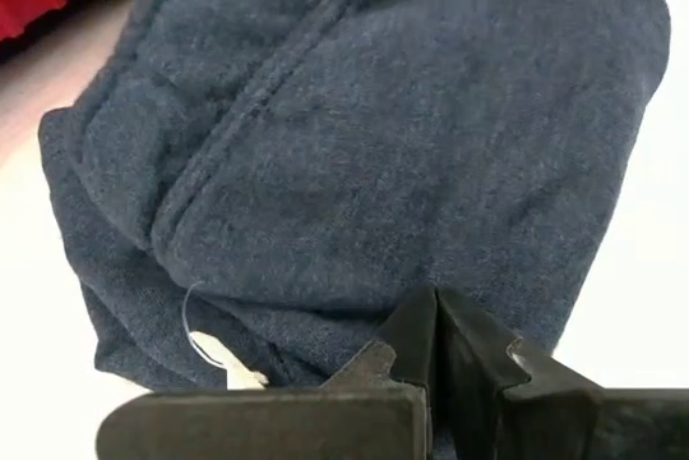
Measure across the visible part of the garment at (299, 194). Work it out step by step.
Physical span ≈ 17.6 cm
Edges: (51, 194), (618, 194)
Span in pixels = 618 − 51 = 567 px
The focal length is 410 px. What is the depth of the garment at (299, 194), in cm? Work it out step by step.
Distance from the camera = focal length × physical span ÷ span in pixels = 410 × 17.6 ÷ 567 = 12.7 cm
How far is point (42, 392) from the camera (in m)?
0.143
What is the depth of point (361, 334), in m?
0.105
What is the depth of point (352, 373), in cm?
6.3
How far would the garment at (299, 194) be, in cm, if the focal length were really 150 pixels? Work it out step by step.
Distance from the camera = focal length × physical span ÷ span in pixels = 150 × 17.6 ÷ 567 = 4.7 cm
